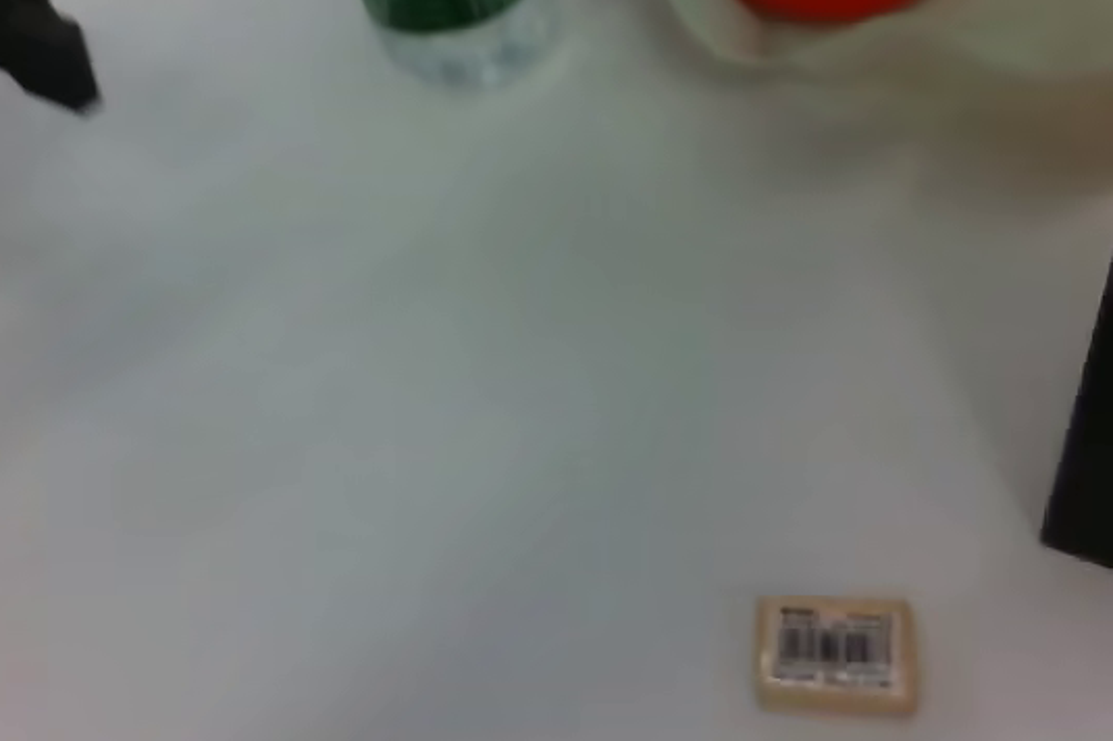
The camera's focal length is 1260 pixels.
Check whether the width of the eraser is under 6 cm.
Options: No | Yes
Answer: Yes
